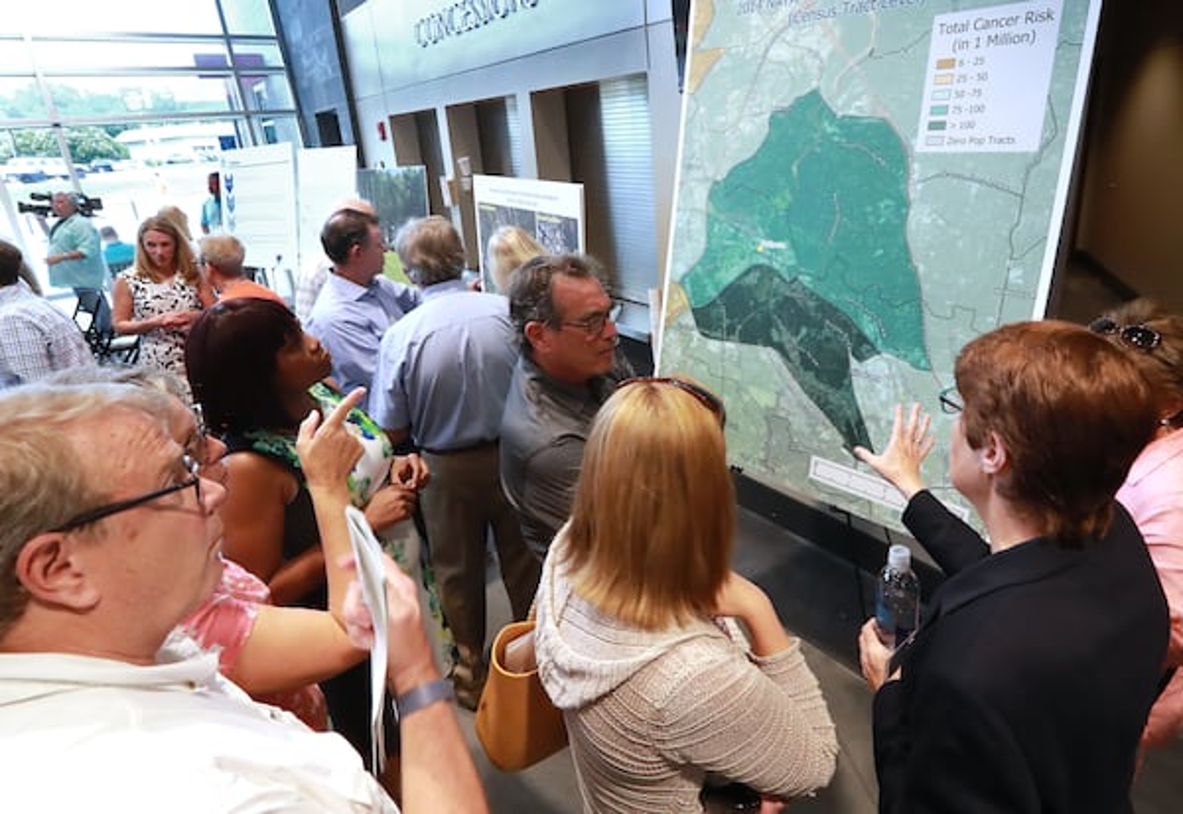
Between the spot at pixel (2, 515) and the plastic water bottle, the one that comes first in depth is the spot at pixel (2, 515).
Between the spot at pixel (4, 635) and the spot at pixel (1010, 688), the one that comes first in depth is the spot at pixel (4, 635).
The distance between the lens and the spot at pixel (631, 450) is 76.2 cm.
